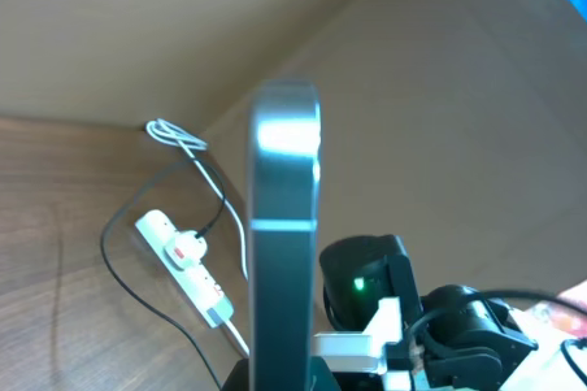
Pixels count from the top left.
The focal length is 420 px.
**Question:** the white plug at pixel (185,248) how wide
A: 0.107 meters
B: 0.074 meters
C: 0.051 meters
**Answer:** C

